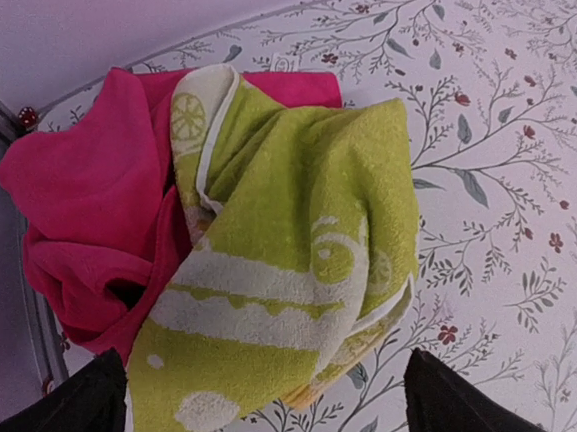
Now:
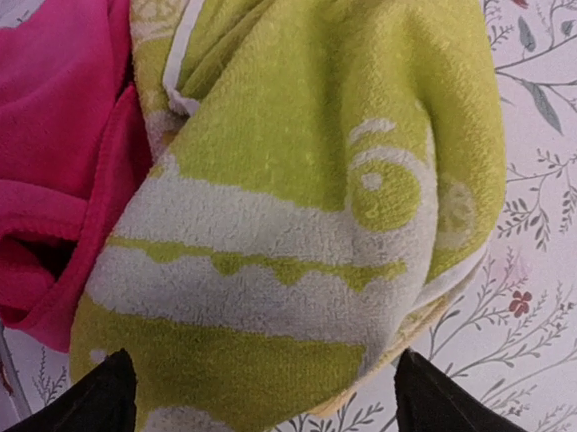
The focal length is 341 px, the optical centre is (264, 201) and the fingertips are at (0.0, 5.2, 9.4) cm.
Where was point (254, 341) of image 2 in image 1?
[252, 348]
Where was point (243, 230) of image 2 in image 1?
[247, 282]
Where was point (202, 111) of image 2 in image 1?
[224, 213]
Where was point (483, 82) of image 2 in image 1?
[397, 188]
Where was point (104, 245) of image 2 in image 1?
[164, 289]
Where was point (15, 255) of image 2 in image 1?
[109, 293]
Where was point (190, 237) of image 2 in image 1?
[216, 285]
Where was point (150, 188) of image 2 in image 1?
[194, 257]
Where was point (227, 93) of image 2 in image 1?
[238, 202]
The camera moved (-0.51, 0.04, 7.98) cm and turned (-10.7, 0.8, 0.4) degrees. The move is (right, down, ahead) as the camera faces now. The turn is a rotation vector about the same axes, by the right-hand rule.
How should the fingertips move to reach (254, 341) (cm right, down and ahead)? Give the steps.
Match in image 1: (252, 348)
Lens distortion: too large to triangulate
Estimated depth: about 10.5 cm
Right of the camera: about -0.3 cm
Down from the camera: about 4.6 cm
Offset = (right, down, depth) - fingertips = (-0.3, 4.6, 10.5) - (0.0, 5.2, 9.4) = (-0.3, -0.6, 1.1) cm
Would the fingertips close on that exact spot? maybe
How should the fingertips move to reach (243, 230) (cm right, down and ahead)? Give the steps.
Match in image 1: (247, 282)
Lens distortion: too large to triangulate
Estimated depth: about 10.8 cm
Right of the camera = (x - centre x) * depth / focal length = (243 - 264) * 10.8 / 341 = -0.7 cm
Down from the camera = (y - centre y) * depth / focal length = (230 - 201) * 10.8 / 341 = 0.9 cm
Offset = (right, down, depth) - fingertips = (-0.7, 0.9, 10.8) - (0.0, 5.2, 9.4) = (-0.7, -4.3, 1.4) cm
Would the fingertips close on that exact spot? no
